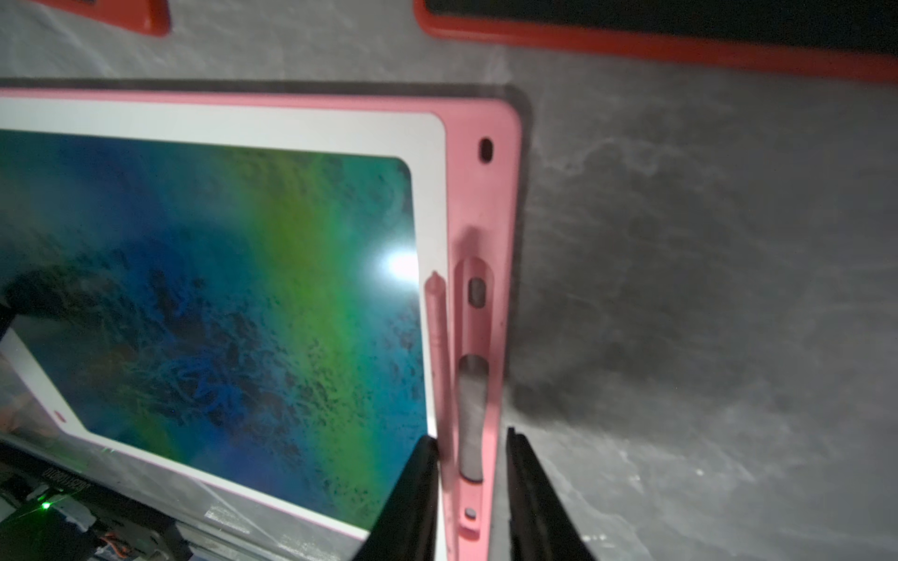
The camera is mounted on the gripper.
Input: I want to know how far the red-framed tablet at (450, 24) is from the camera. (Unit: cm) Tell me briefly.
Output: About 6.1 centimetres.
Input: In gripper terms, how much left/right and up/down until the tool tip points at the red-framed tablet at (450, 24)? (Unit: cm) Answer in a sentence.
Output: Translate 0.1 centimetres left and 10.2 centimetres up.
